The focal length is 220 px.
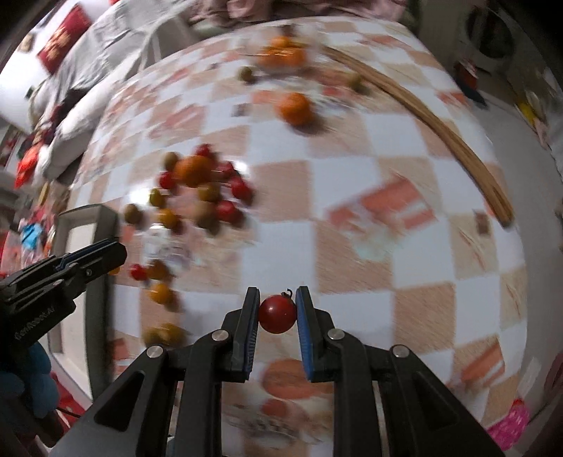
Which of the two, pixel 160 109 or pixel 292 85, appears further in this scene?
pixel 160 109

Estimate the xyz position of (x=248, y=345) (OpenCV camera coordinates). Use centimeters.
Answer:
(-1.0, 3.8, 7.2)

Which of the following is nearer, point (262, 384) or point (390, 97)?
point (262, 384)

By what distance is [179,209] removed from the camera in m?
0.223

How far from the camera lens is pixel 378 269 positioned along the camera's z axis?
0.165 meters

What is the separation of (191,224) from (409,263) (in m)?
0.213

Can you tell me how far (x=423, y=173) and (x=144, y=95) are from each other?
0.531 metres

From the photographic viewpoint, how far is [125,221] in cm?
22.2

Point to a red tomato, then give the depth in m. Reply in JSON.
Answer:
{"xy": [277, 314], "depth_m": 0.104}

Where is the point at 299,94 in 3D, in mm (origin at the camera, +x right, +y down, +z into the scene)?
(24, -153, 190)

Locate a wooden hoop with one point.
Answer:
(454, 141)

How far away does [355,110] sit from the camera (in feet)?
0.668

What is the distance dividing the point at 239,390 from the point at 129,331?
156 millimetres

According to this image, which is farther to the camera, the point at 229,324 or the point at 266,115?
the point at 266,115

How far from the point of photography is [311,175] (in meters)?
0.197

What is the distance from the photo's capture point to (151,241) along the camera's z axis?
223mm

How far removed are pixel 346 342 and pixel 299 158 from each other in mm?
180

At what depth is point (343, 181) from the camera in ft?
0.618

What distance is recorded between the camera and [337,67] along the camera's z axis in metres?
0.227
